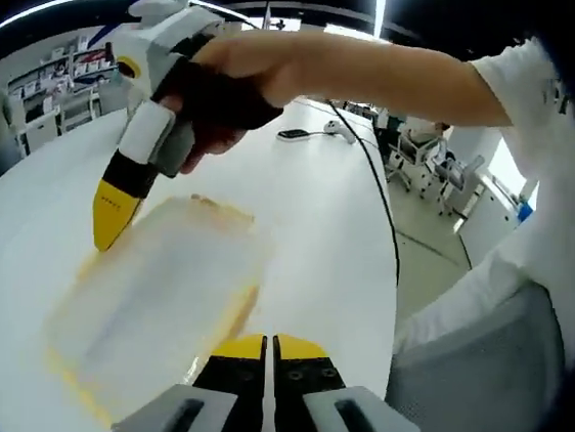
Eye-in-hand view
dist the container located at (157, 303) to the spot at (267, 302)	11.1 centimeters
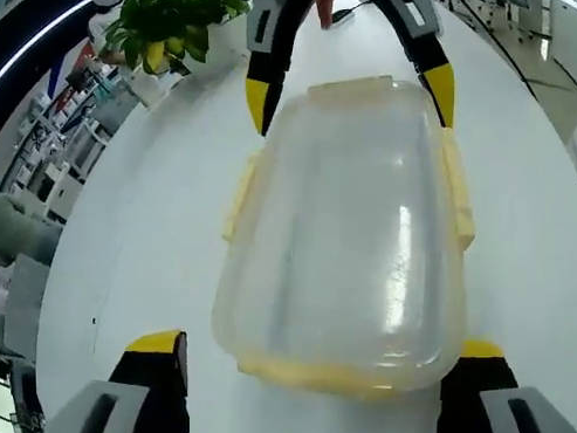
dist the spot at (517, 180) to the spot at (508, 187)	1.4 centimeters
